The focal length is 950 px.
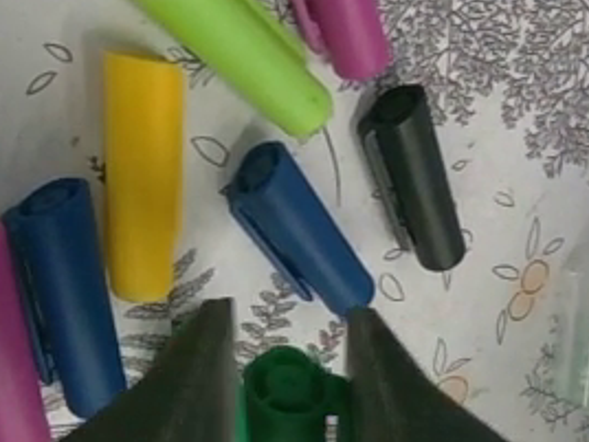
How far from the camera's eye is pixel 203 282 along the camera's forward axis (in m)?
0.18

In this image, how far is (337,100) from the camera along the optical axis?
7.07 inches

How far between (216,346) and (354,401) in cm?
2.2

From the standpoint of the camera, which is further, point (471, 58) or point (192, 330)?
point (471, 58)

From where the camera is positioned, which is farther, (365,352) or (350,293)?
(350,293)

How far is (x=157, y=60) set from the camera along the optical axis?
0.15 metres

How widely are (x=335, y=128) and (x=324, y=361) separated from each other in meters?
0.05

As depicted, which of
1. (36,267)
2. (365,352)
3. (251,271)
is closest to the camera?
(365,352)

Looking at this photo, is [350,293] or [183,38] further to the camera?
[350,293]

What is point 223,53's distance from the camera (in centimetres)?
15.0

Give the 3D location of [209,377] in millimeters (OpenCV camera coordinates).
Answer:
(-11, 20, 120)

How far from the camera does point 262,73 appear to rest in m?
0.15

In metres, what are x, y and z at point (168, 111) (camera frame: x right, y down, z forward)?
(-0.020, -0.017, 0.148)

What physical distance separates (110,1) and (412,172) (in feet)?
0.22

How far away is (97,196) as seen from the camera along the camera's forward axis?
0.16m

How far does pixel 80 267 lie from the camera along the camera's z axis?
14.8 centimetres

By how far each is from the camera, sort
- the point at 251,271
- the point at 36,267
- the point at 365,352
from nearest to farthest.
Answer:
the point at 365,352 < the point at 36,267 < the point at 251,271

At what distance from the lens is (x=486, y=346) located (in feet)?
0.77

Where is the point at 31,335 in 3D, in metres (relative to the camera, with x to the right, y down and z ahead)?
(-0.042, 0.018, 0.153)

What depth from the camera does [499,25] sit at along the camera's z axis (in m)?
0.20

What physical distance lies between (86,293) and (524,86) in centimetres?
11.0

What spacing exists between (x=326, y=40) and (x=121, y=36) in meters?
0.04

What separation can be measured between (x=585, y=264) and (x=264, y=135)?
0.11m
